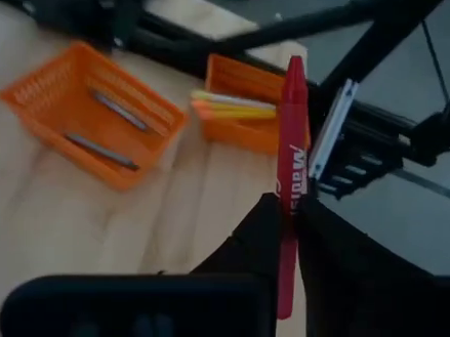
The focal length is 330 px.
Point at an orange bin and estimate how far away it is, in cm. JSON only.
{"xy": [55, 106], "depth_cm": 38.2}
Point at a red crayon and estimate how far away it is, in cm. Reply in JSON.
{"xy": [292, 153], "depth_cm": 10.7}
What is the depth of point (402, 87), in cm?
259.3
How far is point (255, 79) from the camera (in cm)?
49.2
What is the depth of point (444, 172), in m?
2.25
